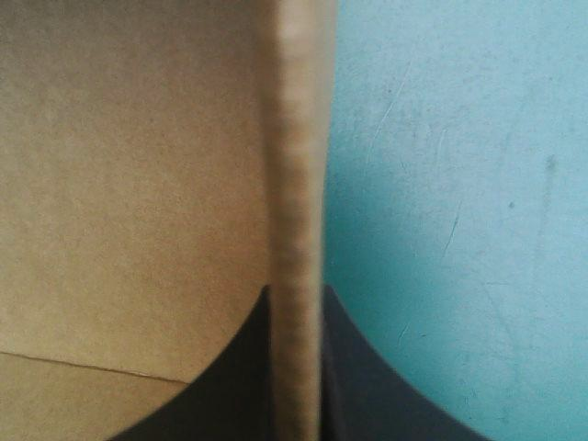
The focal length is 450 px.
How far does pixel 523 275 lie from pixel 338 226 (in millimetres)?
126

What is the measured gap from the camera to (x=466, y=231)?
312mm

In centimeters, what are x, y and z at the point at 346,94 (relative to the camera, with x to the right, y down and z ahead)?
(4.0, -7.9, 34.1)

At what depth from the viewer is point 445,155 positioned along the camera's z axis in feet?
1.05

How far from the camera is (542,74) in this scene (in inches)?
12.17

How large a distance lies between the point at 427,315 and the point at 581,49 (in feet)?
0.68

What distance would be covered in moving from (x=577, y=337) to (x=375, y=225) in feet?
0.47

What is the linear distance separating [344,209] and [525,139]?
130 millimetres

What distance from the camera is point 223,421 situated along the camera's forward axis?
0.206ft

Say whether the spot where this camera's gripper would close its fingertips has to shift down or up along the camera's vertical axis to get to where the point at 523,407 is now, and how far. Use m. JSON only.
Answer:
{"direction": "down", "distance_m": 0.101}

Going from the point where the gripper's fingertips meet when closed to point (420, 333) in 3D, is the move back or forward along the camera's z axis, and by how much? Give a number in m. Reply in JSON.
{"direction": "forward", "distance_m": 0.191}

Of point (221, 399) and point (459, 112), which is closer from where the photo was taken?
point (221, 399)

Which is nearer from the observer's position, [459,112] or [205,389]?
[205,389]

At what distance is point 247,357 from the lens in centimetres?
8.3

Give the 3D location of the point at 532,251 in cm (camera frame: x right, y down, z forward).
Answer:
(15.7, 3.4, 30.0)

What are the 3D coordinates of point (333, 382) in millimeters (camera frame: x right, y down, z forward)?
(7, 31, 76)

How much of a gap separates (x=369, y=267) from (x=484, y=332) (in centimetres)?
8.5

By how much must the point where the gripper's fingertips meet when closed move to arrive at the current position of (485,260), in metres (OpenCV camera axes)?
(0.128, 0.009, 0.185)

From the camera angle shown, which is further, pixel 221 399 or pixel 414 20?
pixel 414 20

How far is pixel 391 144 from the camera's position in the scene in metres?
0.33

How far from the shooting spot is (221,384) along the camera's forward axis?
74mm

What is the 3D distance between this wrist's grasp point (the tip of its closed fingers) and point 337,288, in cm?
21.2

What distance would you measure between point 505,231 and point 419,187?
0.06 m

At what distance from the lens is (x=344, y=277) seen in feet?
1.08

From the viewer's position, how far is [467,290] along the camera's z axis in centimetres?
30.8
